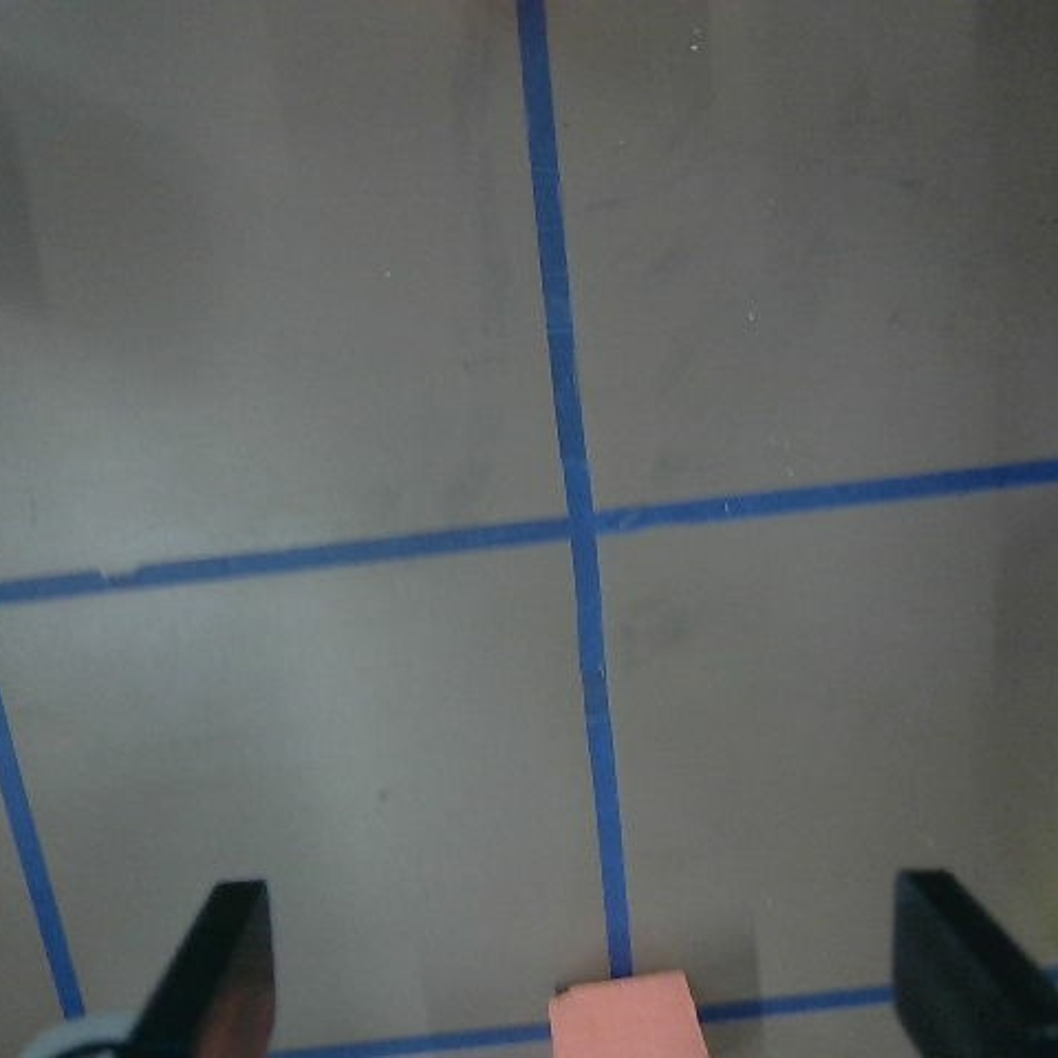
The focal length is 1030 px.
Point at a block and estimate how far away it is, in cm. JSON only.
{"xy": [635, 1015], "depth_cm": 43.6}
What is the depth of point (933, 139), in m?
0.366
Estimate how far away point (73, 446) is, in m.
0.390
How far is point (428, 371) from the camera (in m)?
0.385
